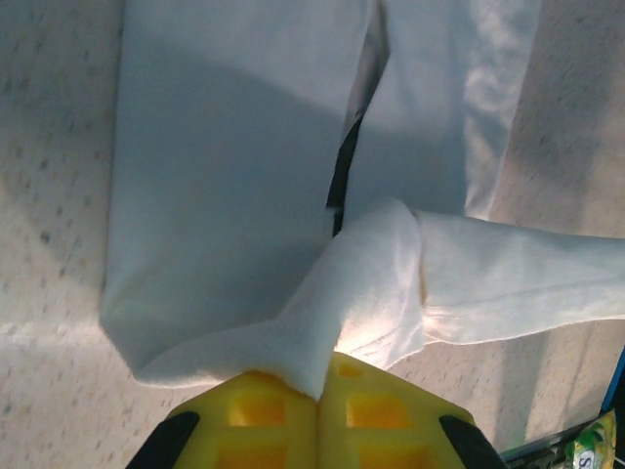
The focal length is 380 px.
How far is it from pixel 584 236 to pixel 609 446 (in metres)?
0.560

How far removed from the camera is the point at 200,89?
16.5cm

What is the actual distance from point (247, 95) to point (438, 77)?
129mm

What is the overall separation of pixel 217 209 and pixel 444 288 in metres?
0.109

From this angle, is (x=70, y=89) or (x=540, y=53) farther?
(x=540, y=53)

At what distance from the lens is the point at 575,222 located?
0.381 m

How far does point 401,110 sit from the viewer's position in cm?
22.7

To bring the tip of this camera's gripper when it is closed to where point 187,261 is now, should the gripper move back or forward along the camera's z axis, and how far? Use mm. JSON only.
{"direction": "forward", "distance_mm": 88}

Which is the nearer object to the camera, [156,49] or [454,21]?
[156,49]

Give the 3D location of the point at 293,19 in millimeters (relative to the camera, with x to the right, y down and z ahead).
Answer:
(-9, -102, 179)

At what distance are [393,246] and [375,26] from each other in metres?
0.130

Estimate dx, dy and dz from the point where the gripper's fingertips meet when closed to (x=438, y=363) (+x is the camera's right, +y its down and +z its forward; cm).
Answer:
(10.3, 7.3, 22.0)

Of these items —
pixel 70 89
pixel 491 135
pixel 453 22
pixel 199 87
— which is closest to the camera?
pixel 70 89

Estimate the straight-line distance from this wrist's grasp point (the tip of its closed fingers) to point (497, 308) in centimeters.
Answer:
10.9

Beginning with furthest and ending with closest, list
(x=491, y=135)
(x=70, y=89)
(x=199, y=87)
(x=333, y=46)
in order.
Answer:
(x=491, y=135) → (x=333, y=46) → (x=199, y=87) → (x=70, y=89)

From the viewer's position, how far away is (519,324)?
0.562 feet

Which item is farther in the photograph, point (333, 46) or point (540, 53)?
point (540, 53)

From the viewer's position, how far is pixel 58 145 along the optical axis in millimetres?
143

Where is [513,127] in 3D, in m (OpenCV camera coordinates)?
(0.154, -0.081, 0.288)

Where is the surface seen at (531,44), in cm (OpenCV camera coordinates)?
(16.1, -13.9, 27.6)

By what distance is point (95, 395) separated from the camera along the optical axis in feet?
0.568

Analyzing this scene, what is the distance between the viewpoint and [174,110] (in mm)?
161

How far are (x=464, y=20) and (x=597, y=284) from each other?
17.3cm

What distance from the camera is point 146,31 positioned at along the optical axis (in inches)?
5.87

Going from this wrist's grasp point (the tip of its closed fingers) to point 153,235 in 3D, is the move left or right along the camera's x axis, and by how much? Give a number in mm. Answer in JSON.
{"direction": "left", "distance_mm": 72}

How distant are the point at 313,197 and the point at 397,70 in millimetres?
89

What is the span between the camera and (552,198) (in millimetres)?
345
